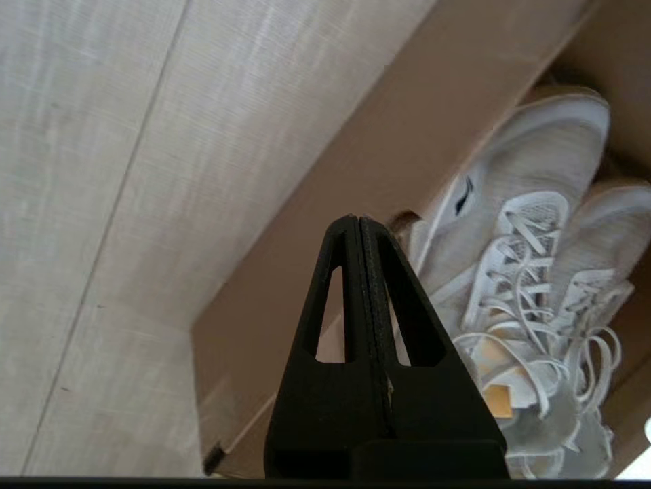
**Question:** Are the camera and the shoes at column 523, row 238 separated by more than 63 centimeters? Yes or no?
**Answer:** No.

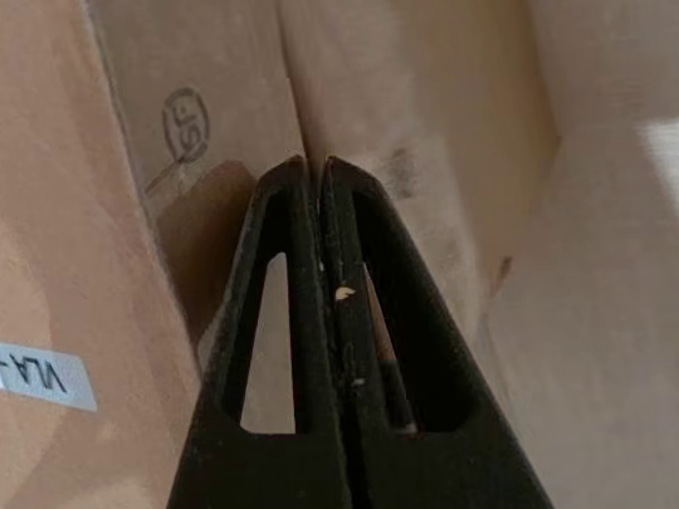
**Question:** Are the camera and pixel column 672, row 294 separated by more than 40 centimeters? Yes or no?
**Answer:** No.

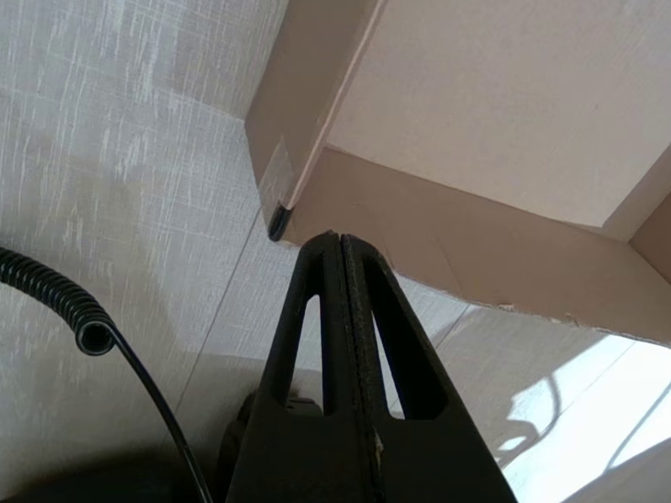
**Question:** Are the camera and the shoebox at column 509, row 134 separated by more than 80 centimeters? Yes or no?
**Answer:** No.

